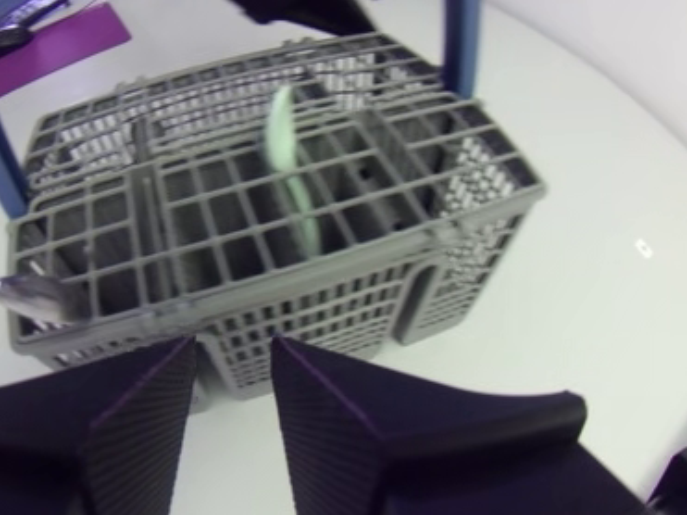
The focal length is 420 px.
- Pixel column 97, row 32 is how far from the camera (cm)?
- 49.7 centimeters.
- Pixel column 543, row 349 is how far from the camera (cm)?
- 25.3 centimeters.
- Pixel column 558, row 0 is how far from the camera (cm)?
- 49.5 centimeters.
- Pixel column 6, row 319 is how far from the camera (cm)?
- 22.8 centimeters.
